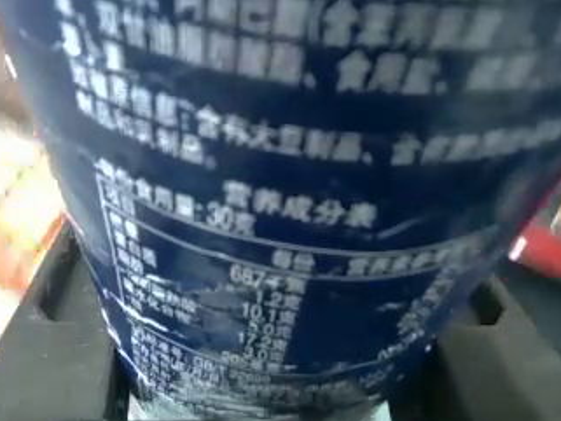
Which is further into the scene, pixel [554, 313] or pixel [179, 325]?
Pixel [554, 313]
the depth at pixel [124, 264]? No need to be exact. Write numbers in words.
Two inches
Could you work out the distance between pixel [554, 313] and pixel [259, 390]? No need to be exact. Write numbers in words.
Forty-two inches
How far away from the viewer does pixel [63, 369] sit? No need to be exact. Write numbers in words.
Three inches
